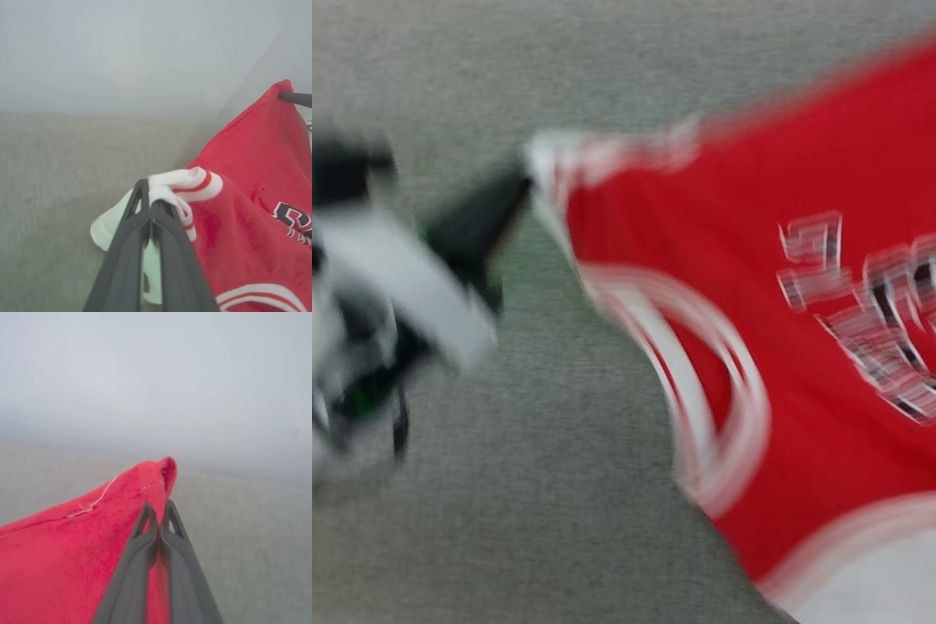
Pixel (41, 120) — depth? 10.3 inches
Between pixel (249, 44) and pixel (35, 212), which is nearer the lens? pixel (35, 212)
How far away from the viewer does pixel (113, 90) sit? 17.1 inches
I need to know which of pixel (35, 126) and pixel (144, 106) is farther from the camera. pixel (144, 106)
What is the direct line distance between pixel (35, 126) and pixel (24, 153)? 1.9 inches
Say the depth of pixel (24, 153). 8.5 inches
Estimate how far pixel (41, 120) lies from pixel (113, 90) in the physical scene. 8.0 inches
